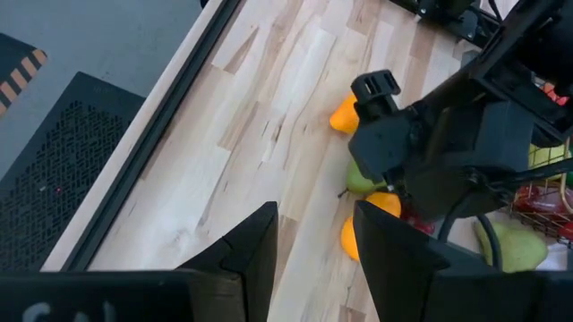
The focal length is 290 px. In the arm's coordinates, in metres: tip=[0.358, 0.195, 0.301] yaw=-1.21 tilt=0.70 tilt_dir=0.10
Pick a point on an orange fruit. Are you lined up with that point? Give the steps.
Orange fruit: pixel (346, 235)
Where the gripper would land if it went straight down: (250, 247)
Gap right in the image: about 0.126 m
Gap up in the image: about 0.016 m
Image right, in the arm's axes = (cos(yaw), sin(yaw)) = (cos(-1.21), sin(-1.21)) = (0.353, -0.936)
Image up, in the arm's axes = (-sin(yaw), cos(yaw)) = (0.936, 0.353)
Move = gap right * image right + gap up * image up = 0.126 * (0.353, -0.936) + 0.016 * (0.936, 0.353) = (0.059, -0.112) m
Target = tip + move = (0.358, 0.195) + (0.059, -0.112) = (0.417, 0.083) m
Length of the move = sqrt(0.059^2 + (-0.112)^2) = 0.127 m
Lined up (within 0.02 m)? 0.127 >= 0.02, so no
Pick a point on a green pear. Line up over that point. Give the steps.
Green pear: pixel (522, 245)
Where the gripper would land if it went straight down: (250, 247)
Gap right in the image: about 0.379 m
Gap up in the image: about 0.004 m
Image right, in the arm's axes = (cos(yaw), sin(yaw)) = (cos(-1.21), sin(-1.21)) = (0.353, -0.936)
Image up, in the arm's axes = (-sin(yaw), cos(yaw)) = (0.936, 0.353)
Move = gap right * image right + gap up * image up = 0.379 * (0.353, -0.936) + 0.004 * (0.936, 0.353) = (0.138, -0.353) m
Target = tip + move = (0.358, 0.195) + (0.138, -0.353) = (0.496, -0.158) m
Length of the move = sqrt(0.138^2 + (-0.353)^2) = 0.379 m
Lined up to begin with (within 0.02 m)? 0.379 >= 0.02, so no
